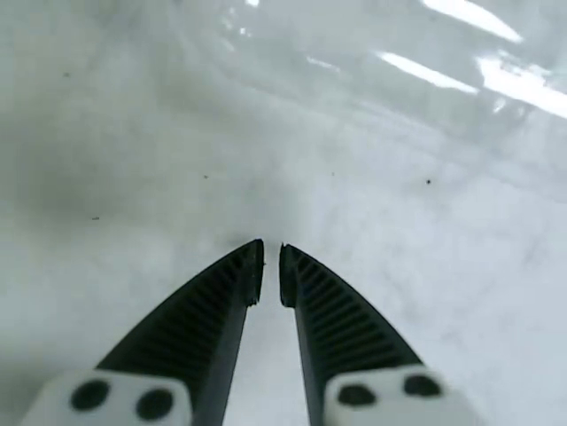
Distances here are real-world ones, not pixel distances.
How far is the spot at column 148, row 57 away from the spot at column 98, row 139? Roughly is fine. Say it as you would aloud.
three centimetres

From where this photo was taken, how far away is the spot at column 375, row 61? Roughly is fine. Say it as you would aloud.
eleven centimetres

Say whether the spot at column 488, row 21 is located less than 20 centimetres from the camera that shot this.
yes

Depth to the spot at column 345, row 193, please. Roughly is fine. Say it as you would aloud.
twelve centimetres

